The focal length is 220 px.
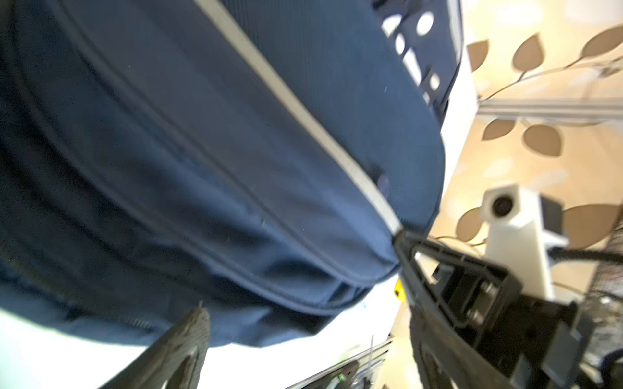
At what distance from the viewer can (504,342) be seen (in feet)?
0.46

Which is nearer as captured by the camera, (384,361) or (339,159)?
(339,159)

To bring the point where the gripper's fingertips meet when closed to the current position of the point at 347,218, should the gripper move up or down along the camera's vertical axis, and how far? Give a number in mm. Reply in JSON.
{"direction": "up", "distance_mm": 35}

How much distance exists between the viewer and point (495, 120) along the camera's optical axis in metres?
0.65

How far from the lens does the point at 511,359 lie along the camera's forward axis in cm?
13.0

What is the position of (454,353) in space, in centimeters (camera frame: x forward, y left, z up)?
(6.6, -4.4, -4.6)

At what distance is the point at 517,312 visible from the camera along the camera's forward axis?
5.86 inches

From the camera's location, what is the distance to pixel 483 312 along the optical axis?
153 millimetres

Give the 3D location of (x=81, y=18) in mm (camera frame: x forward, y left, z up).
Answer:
(76, 80, 58)

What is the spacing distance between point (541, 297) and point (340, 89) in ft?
0.62

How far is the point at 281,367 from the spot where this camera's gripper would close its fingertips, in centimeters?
32.3

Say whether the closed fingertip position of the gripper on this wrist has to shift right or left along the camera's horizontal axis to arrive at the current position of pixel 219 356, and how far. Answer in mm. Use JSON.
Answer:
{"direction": "left", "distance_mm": 108}

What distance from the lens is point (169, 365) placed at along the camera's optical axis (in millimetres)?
69

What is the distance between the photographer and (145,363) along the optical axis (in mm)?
63

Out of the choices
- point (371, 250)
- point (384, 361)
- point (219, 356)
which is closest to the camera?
point (371, 250)

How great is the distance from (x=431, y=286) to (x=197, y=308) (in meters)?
0.16

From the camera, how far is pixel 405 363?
65.2cm

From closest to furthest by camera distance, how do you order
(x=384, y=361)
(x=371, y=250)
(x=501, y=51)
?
(x=371, y=250), (x=501, y=51), (x=384, y=361)

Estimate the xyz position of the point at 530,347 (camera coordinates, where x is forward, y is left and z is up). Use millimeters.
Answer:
(130, -132, -86)

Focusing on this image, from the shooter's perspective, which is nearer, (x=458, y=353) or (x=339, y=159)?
(x=458, y=353)

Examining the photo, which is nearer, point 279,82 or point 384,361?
point 279,82

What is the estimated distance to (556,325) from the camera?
0.428 feet

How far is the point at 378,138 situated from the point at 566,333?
0.520ft

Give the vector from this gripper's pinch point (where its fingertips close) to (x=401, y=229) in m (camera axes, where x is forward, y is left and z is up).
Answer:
(0.083, -0.075, 0.024)

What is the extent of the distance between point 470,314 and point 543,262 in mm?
73

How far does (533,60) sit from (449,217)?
1.301 ft

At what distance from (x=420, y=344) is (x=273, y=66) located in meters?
0.14
